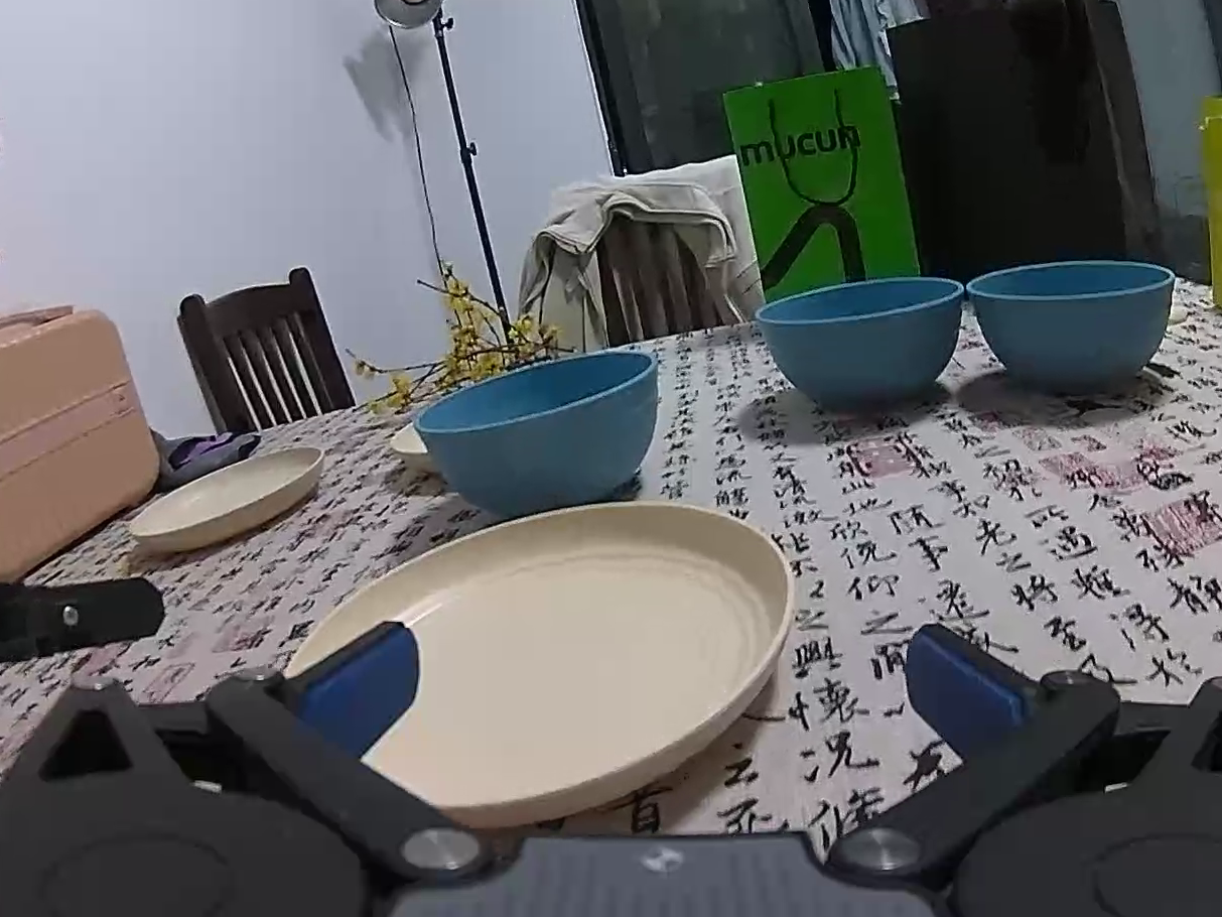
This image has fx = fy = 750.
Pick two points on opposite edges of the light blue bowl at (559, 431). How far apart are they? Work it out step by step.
Actual size: about 13.1 cm
Opposite edges: (432, 459), (656, 414)
Size in the image = sqrt((656 - 432)^2 + (459 - 414)^2) = 228 px
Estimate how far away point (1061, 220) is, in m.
0.68
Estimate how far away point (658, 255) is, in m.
1.54
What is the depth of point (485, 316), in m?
0.86
